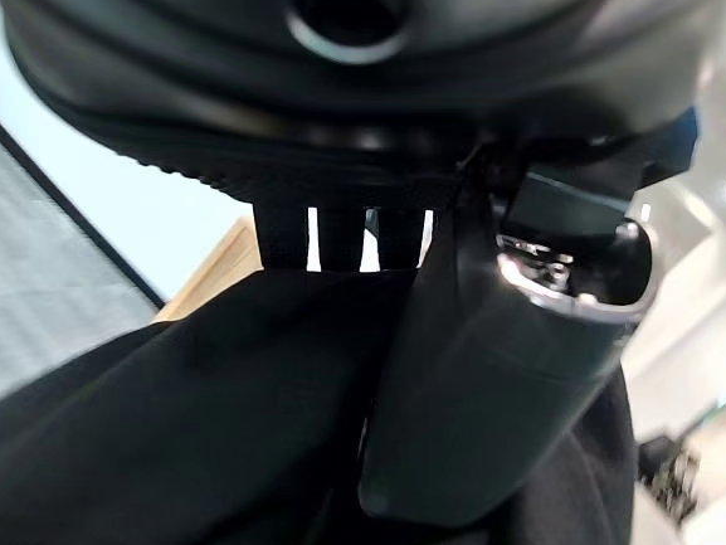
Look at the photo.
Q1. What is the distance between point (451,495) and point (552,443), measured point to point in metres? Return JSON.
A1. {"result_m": 0.020}

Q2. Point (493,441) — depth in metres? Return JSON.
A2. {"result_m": 0.061}

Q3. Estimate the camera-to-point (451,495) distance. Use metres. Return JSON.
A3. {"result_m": 0.067}

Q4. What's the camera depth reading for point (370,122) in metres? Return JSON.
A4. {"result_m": 0.055}

